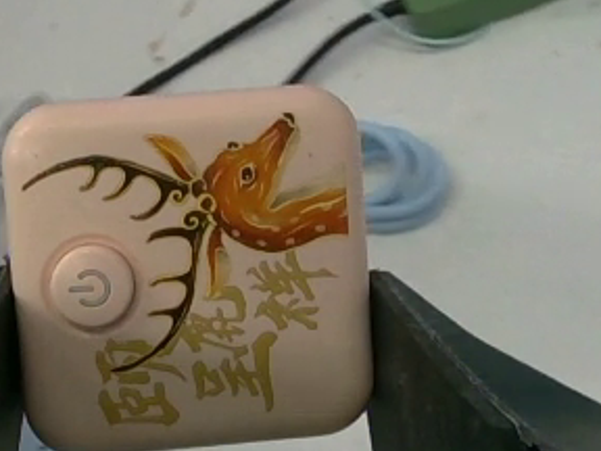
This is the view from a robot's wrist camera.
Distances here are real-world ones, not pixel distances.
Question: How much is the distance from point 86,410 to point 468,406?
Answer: 2.4 inches.

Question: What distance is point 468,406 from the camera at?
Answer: 3.6 inches.

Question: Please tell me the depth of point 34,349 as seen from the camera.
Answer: 4.8 inches.

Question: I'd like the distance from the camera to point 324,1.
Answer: 19.6 inches.

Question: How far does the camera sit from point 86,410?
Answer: 4.9 inches.

